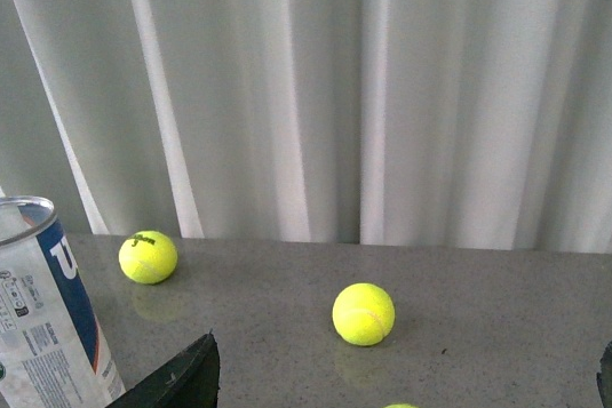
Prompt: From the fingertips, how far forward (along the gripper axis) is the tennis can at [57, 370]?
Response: Roughly 15.7 centimetres ahead of the tips.

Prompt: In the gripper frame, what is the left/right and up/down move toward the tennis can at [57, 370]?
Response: You'd move 22.6 centimetres left and 16.6 centimetres down.

